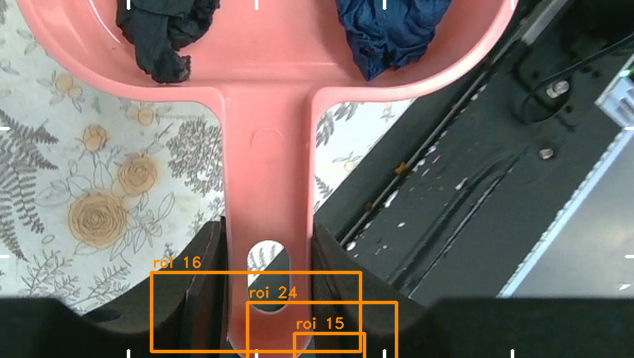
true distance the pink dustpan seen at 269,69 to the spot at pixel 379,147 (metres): 0.224
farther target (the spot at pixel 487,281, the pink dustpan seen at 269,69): spot at pixel 487,281
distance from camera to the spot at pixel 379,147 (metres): 0.362
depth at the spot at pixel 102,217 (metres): 0.310
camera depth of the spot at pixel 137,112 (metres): 0.317
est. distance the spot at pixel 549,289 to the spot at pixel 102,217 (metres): 0.355
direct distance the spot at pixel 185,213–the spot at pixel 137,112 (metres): 0.080
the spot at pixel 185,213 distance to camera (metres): 0.324
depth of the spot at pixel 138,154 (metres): 0.316
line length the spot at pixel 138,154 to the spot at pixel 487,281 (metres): 0.286
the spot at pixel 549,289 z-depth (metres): 0.390
